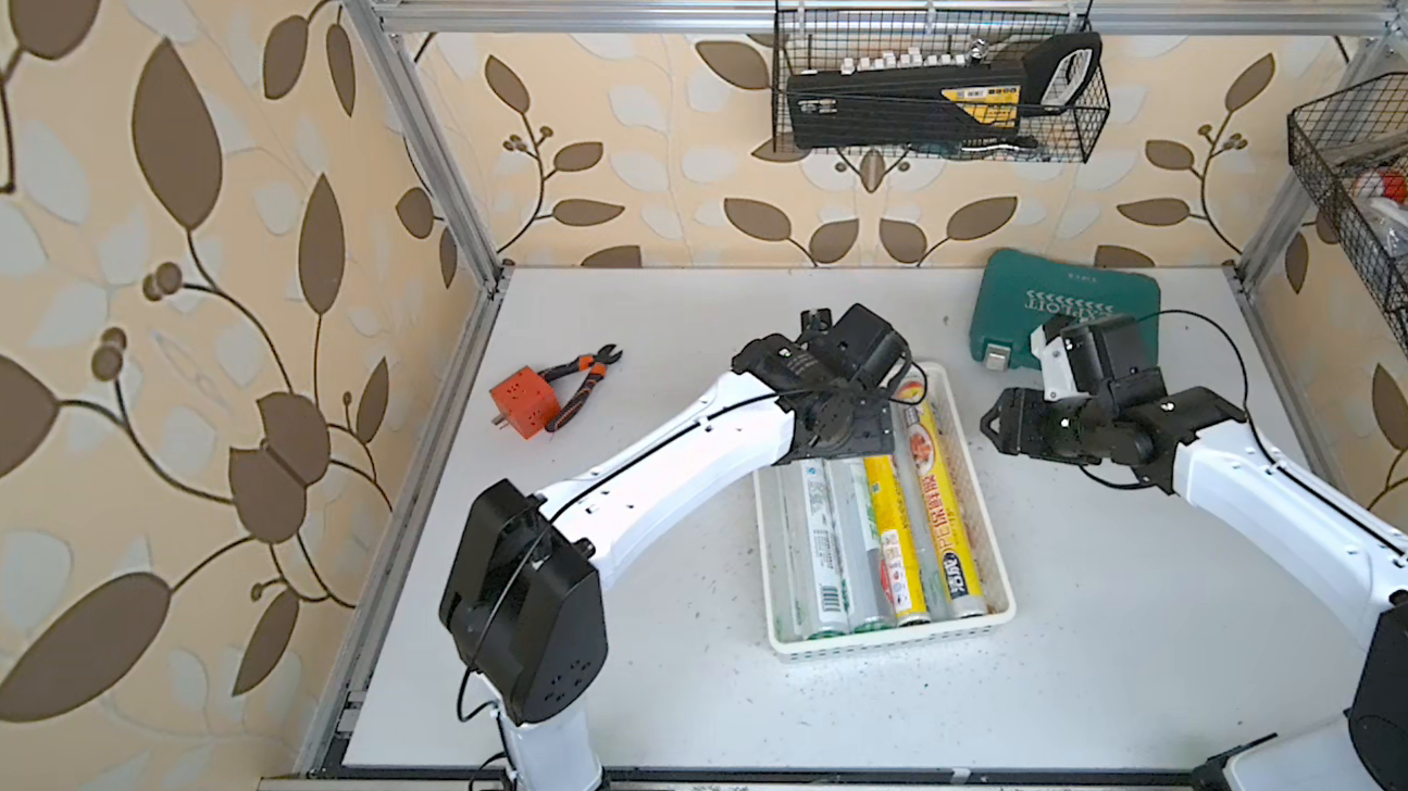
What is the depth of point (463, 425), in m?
1.063
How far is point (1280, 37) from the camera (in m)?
0.973
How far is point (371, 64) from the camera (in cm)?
96.8
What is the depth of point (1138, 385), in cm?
67.5
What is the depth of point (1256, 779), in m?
0.624
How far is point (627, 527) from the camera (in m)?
0.482
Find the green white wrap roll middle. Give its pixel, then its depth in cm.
(786, 542), 89.1 cm
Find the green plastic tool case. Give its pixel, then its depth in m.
(1014, 294), 1.155 m
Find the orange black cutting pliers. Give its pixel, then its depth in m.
(595, 366), 1.101 m
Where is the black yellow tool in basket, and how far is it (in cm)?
(986, 93), 82.3 cm
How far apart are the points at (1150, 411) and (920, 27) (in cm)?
53.4
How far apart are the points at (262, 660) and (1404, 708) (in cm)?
93.9
